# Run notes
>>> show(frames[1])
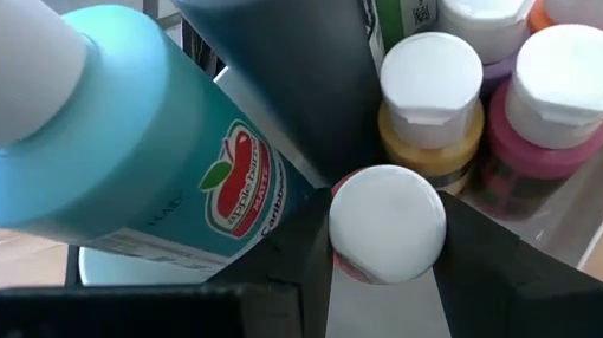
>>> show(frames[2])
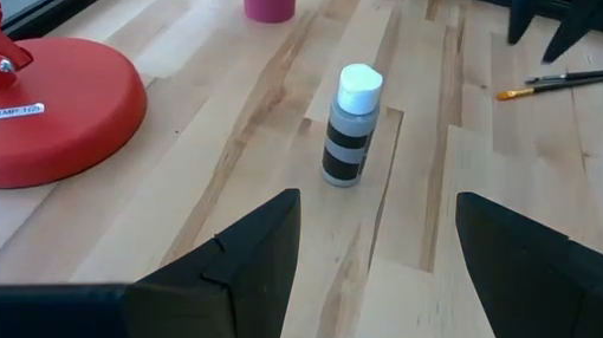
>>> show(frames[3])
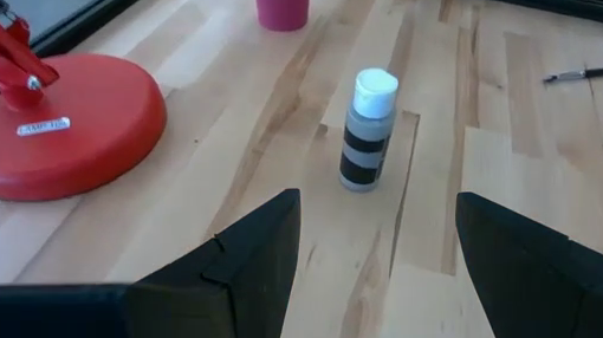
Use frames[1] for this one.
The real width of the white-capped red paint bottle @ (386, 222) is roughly 1 inch.
